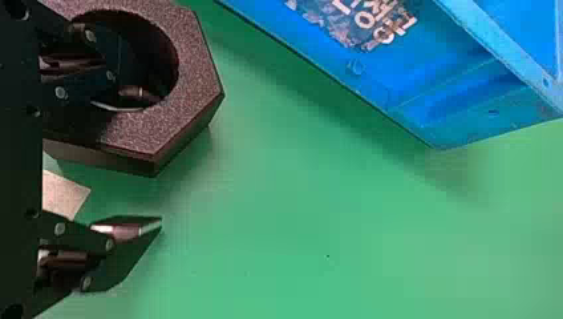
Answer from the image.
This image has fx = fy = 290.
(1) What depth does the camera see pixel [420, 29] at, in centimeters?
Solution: Roughly 18.9 centimeters.
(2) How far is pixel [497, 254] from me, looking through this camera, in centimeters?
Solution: Roughly 28.5 centimeters.
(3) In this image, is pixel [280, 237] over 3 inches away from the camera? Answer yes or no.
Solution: Yes.
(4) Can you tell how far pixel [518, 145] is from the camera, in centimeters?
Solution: Roughly 34.4 centimeters.
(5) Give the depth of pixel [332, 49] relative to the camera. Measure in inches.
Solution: Roughly 8.9 inches.
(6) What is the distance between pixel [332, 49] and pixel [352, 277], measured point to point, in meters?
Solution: Roughly 0.176 meters.
